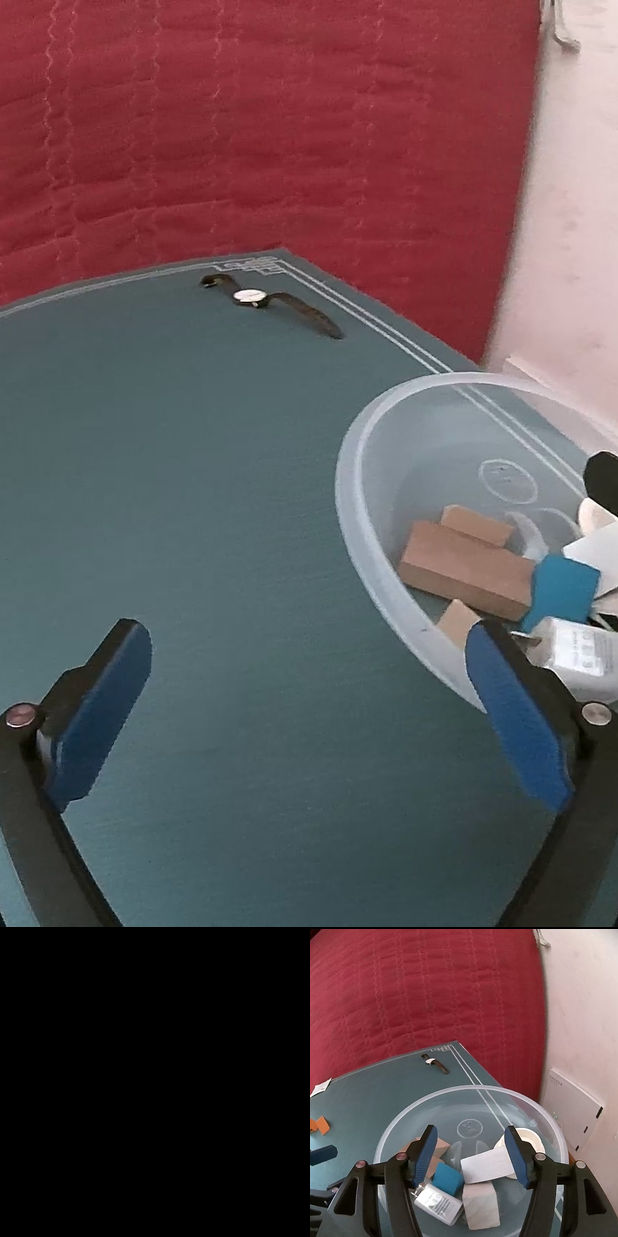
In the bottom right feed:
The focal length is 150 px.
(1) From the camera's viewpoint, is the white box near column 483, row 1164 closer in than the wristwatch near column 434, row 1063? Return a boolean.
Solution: true
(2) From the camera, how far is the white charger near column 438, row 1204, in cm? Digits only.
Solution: 10.0
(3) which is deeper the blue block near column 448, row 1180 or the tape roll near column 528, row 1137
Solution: tape roll
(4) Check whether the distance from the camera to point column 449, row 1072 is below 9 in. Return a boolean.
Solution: false
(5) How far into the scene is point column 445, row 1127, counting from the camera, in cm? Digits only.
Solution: 21.2
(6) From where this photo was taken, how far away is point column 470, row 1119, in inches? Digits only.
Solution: 8.7
